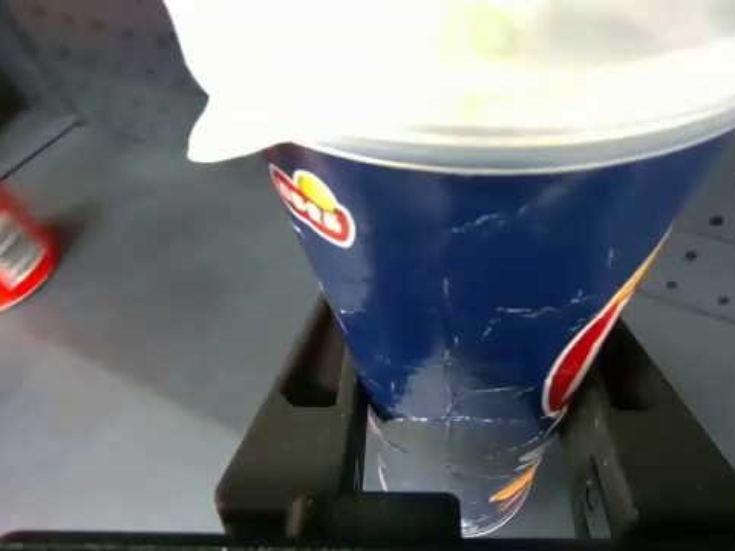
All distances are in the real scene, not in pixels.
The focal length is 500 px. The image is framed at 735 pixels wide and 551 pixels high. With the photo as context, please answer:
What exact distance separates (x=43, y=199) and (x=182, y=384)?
0.592ft

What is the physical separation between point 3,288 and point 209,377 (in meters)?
0.12

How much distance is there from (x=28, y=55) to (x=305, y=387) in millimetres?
389

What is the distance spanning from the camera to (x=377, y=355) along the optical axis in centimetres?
7.4

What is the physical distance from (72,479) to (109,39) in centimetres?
24.6

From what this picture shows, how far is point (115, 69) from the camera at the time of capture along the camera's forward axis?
0.33 meters

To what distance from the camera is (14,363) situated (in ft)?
0.88

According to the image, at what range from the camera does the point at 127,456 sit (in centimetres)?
23.3

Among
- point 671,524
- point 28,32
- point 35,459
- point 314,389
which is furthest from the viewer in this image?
point 28,32

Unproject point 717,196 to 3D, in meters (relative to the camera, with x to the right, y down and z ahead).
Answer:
(0.140, -0.032, 0.190)

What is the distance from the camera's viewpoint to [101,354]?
26.8cm

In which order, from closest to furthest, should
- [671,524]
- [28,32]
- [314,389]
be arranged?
[671,524] < [314,389] < [28,32]

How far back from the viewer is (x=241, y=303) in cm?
27.9

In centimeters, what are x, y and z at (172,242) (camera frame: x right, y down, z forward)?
(-11.5, -1.9, 31.3)

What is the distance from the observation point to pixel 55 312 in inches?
11.29

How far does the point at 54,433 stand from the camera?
243mm

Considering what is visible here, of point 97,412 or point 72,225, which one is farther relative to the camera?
point 72,225

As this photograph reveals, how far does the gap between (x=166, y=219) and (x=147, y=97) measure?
0.08m

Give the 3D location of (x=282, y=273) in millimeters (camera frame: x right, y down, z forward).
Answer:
(-47, -1, 290)

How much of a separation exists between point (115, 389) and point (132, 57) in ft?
0.65

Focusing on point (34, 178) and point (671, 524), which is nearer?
point (671, 524)

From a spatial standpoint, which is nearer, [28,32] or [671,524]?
[671,524]

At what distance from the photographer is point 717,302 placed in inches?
8.88
